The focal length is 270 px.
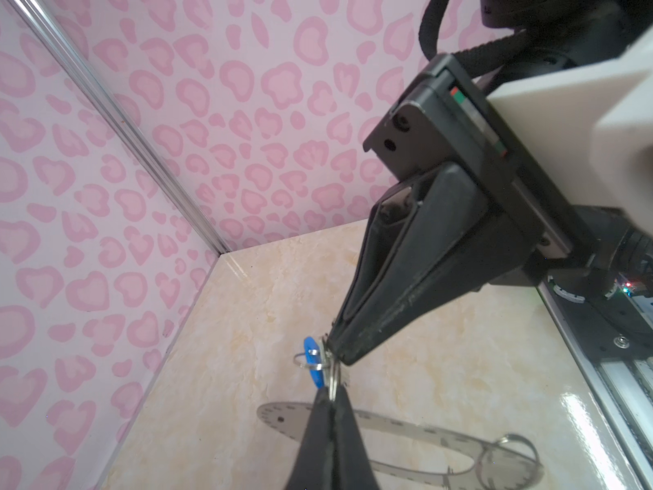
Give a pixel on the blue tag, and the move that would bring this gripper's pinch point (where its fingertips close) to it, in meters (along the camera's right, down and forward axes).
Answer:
[314, 360], offset (-0.005, -0.006, 0.019)

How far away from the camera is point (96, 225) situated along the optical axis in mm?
554

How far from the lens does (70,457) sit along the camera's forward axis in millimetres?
448

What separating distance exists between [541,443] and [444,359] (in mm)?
123

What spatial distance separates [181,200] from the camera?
2.406ft

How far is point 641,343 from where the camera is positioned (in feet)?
1.008

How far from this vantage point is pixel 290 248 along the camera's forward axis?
2.309 feet

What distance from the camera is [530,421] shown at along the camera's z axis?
1.001ft

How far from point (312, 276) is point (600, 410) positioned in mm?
462

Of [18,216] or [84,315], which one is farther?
[84,315]

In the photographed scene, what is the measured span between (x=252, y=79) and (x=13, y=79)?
0.400m

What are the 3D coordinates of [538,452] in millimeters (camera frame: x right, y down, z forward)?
(224, 205, 286)

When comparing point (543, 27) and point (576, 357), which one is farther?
point (576, 357)

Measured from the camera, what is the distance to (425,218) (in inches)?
3.91

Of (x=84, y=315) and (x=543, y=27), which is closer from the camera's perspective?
(x=543, y=27)

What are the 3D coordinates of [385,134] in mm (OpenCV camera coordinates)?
(27, -46, 122)

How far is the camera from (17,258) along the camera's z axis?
0.438 m

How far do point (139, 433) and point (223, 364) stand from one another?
0.171 metres
